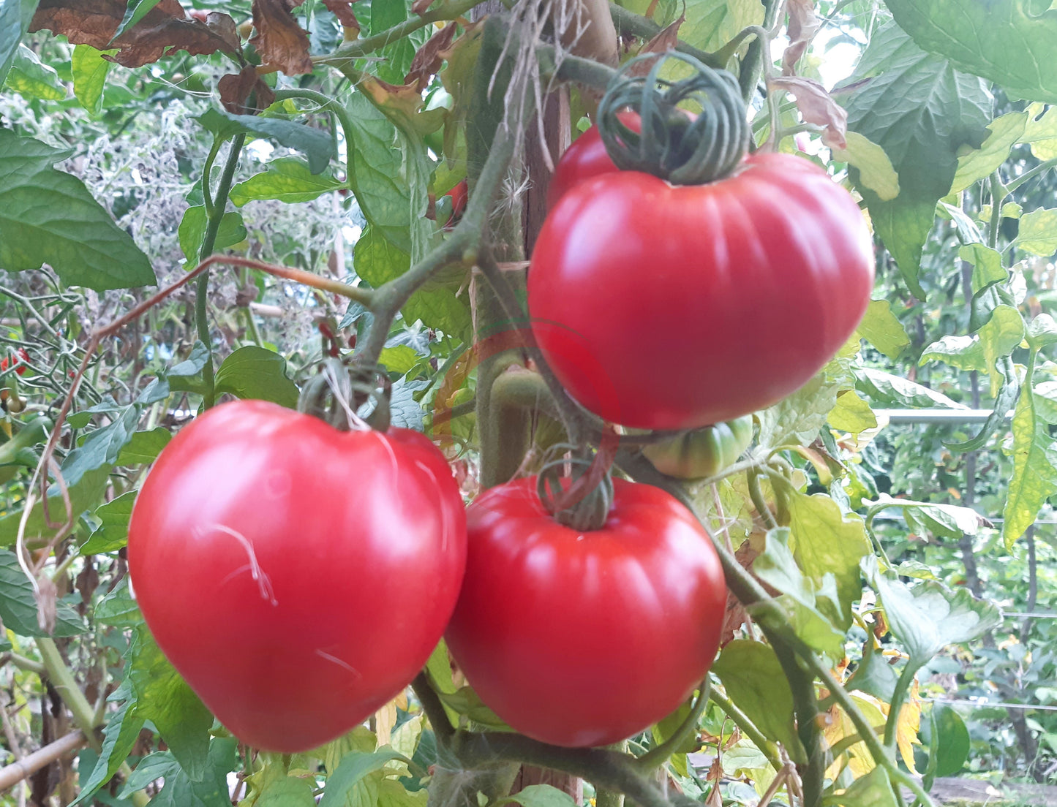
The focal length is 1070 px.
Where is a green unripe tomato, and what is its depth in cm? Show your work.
Position in the image: (702, 449)
Opposite edges: (653, 465), (752, 433)
Size in the image = sqrt((752 - 653)**2 + (465 - 433)**2) = 104 px
Actual size ~ 3.5 cm
Distance = focal length * actual size / size in the image = 1070 * 3.5 / 104 = 36.0 cm
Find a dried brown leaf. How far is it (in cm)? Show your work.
Position in the image: (816, 108)
Opposite edges: (785, 76), (847, 147)
Size in the image = sqrt((847 - 785)**2 + (147 - 76)**2) = 94 px
Actual size ~ 2.9 cm
Distance = focal length * actual size / size in the image = 1070 * 2.9 / 94 = 33.0 cm
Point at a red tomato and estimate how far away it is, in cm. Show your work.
Position in the image: (296, 569)
Opposite edges: (249, 400), (341, 733)
Size in the image = sqrt((341 - 249)**2 + (733 - 400)**2) = 345 px
Actual size ~ 8.6 cm
Distance = focal length * actual size / size in the image = 1070 * 8.6 / 345 = 26.7 cm
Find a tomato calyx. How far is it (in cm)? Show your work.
Position in the image: (674, 123)
Opposite edges: (600, 104), (748, 139)
Size in the image = sqrt((748 - 600)**2 + (139 - 104)**2) = 152 px
Actual size ~ 4.1 cm
Distance = focal length * actual size / size in the image = 1070 * 4.1 / 152 = 28.9 cm
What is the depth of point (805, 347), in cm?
26.8
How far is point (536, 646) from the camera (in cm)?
29.2
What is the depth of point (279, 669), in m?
0.260
